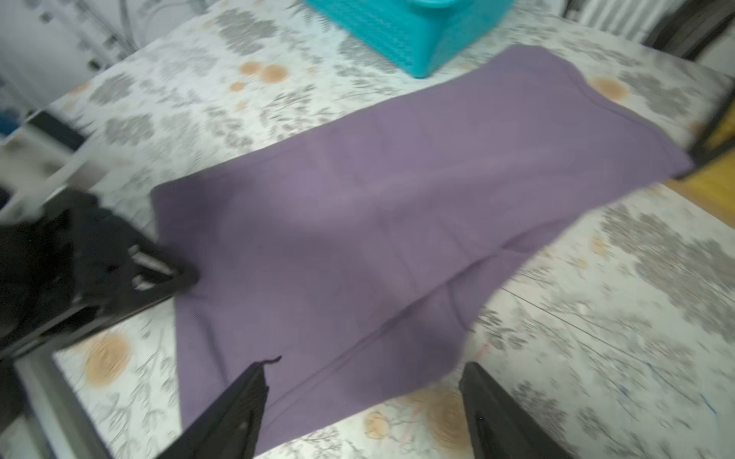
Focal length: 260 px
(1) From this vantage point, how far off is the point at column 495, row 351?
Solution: Relative to the camera, the point at column 495, row 351 sits at a depth of 8 inches.
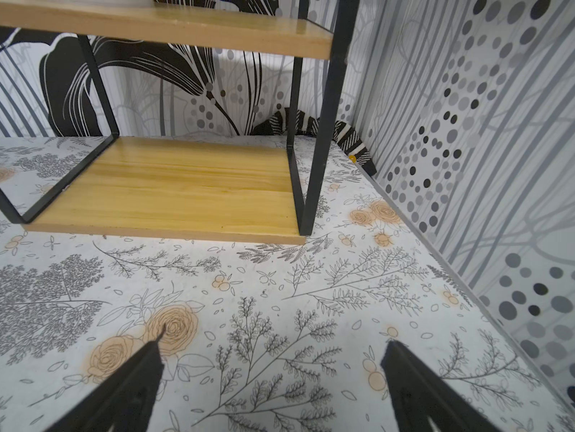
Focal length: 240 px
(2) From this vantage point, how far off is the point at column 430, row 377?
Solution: Relative to the camera, the point at column 430, row 377 sits at a depth of 3 inches.
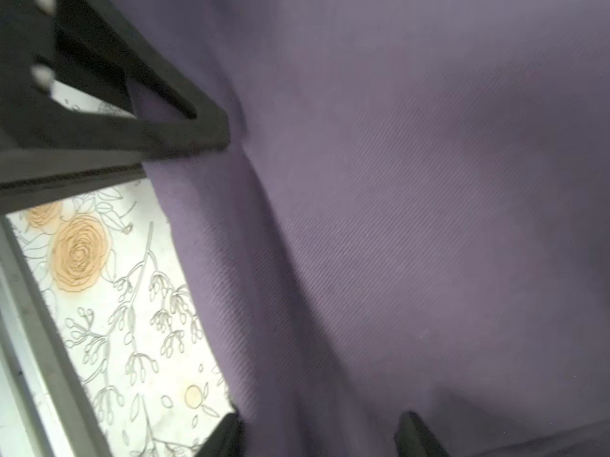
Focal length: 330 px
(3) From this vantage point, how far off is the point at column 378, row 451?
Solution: Relative to the camera, the point at column 378, row 451 sits at a depth of 4 inches.
